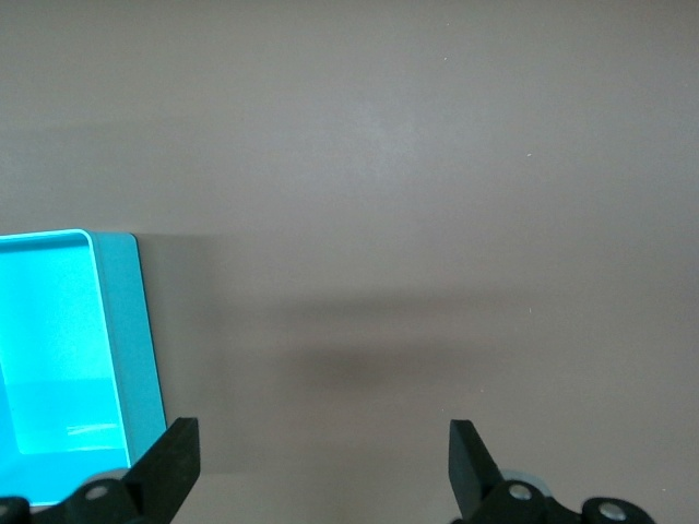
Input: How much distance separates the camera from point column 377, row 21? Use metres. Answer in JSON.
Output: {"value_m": 0.499}
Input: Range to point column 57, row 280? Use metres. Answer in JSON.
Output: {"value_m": 0.565}
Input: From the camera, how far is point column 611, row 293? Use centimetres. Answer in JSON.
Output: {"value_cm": 52.8}
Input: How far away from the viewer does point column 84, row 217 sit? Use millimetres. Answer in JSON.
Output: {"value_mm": 553}
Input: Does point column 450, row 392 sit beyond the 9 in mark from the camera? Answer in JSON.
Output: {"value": true}
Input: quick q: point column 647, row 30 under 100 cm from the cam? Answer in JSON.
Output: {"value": true}
